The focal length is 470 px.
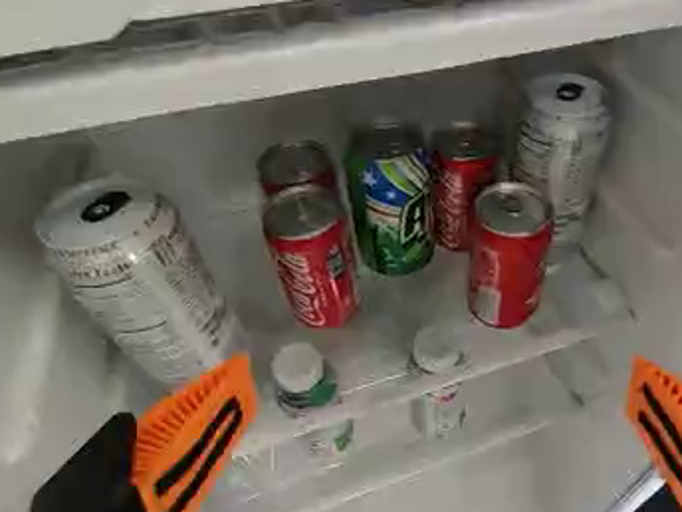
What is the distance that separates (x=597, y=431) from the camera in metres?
0.448

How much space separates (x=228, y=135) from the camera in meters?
0.476

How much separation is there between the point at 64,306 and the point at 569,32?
0.331 metres

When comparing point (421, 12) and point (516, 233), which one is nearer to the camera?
point (421, 12)

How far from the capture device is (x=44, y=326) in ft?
1.039

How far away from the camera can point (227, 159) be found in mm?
493

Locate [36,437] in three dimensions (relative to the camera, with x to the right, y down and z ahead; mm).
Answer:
(-156, 96, 283)

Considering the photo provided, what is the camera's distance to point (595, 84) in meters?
0.292

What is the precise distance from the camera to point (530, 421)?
47.4cm

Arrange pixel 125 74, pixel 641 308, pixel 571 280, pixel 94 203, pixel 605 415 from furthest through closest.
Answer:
1. pixel 605 415
2. pixel 571 280
3. pixel 641 308
4. pixel 94 203
5. pixel 125 74

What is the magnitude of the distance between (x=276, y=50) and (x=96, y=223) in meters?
0.148

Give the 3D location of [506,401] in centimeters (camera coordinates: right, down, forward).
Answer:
(17.8, 15.9, 48.6)

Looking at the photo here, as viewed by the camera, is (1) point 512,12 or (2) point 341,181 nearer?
(1) point 512,12

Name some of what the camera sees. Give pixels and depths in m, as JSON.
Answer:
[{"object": "green cylindrical metal can", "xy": [391, 201], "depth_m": 0.340}]

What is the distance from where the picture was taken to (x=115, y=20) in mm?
148

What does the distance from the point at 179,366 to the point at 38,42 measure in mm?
209

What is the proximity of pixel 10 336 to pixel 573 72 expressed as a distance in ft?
1.291

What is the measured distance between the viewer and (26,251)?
32.0 cm
